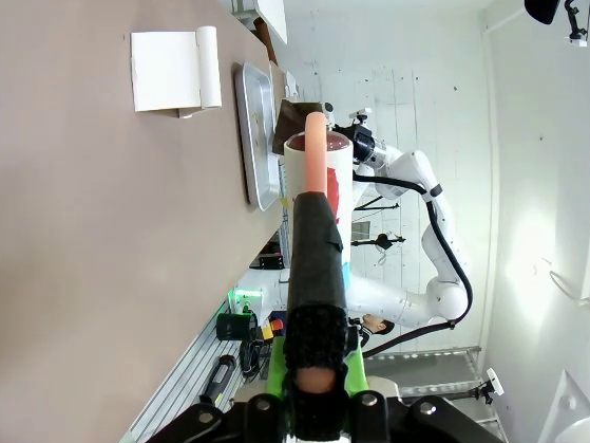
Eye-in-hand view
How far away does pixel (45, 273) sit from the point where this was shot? 0.27 metres
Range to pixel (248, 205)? 0.89 metres
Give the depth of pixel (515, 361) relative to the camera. 2.96 metres
